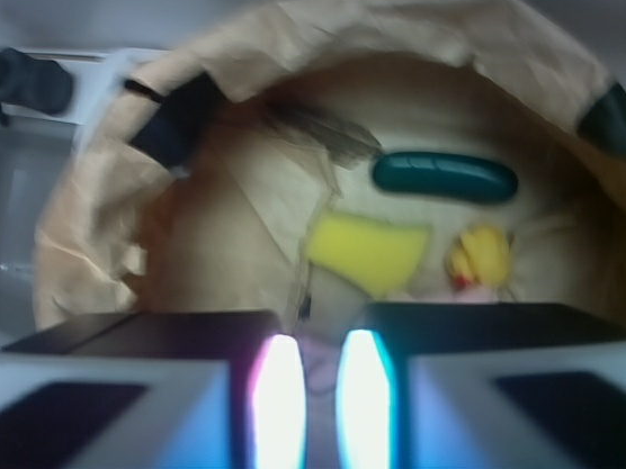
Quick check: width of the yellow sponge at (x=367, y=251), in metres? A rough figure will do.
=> About 0.04 m.
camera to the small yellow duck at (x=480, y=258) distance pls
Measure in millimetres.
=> The small yellow duck at (x=480, y=258) sits about 182 mm away.
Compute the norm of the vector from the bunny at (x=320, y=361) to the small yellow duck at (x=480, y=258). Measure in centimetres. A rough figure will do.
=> 11 cm
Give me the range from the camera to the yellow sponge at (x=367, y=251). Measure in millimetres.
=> Its depth is about 210 mm.
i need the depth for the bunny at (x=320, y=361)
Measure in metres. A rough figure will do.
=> Somewhere near 0.21 m.
